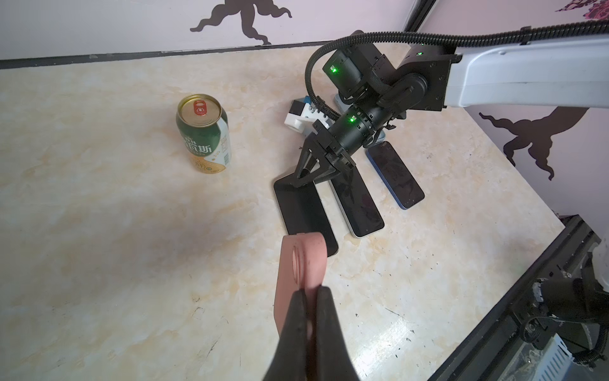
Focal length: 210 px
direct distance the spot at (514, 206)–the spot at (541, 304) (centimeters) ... 21.5
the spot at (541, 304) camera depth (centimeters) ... 40.0
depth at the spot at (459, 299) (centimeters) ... 38.3
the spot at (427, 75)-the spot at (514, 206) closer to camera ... spot at (427, 75)
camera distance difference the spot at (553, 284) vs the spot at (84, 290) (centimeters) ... 14.0
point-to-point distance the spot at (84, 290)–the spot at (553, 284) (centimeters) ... 76.1
